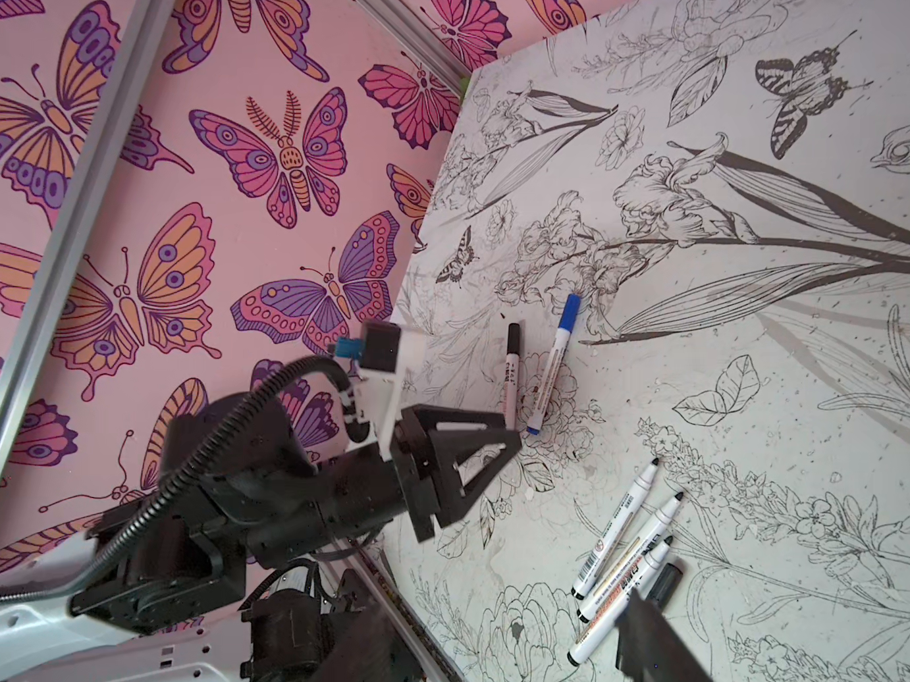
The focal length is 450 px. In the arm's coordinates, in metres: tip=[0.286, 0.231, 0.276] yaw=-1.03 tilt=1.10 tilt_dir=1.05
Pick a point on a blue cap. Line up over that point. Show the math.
Blue cap: at (571, 301)
Going straight down, the gripper lands at: (804, 602)
Offset right in the image ~ -0.137 m
Offset up in the image ~ 0.254 m
Image right, in the arm's axes = (cos(yaw), sin(yaw)) = (cos(-1.03), sin(-1.03)) = (0.515, -0.857)
Image up, in the arm's axes = (-sin(yaw), cos(yaw)) = (0.857, 0.515)
Move = offset right * image right + offset up * image up = -0.137 * (0.515, -0.857) + 0.254 * (0.857, 0.515) = (0.147, 0.248) m
Goal = tip + move = (0.286, 0.231) + (0.147, 0.248) = (0.433, 0.479) m
Distance to move = sqrt(0.147**2 + 0.248**2) = 0.288 m
Lined up already (within 0.02 m)? 0.288 >= 0.02, so no
